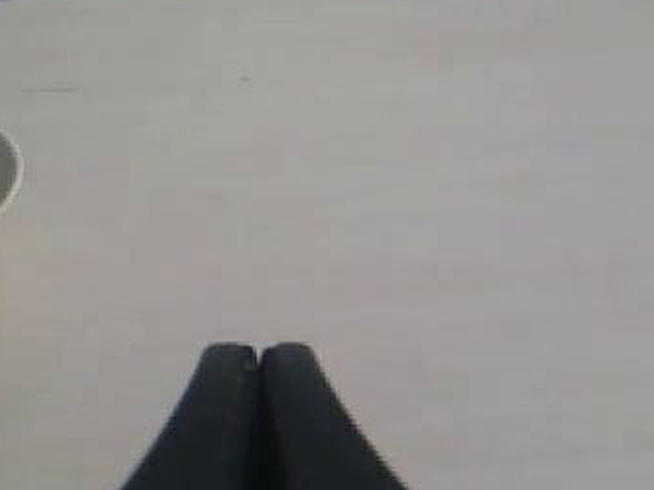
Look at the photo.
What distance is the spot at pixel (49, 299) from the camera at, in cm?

40.0

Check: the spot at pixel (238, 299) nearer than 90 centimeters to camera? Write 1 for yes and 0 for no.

1

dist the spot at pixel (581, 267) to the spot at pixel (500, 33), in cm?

23.0

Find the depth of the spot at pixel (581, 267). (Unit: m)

0.426

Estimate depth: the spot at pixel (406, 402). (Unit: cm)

36.2

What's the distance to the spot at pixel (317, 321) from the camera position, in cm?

39.5

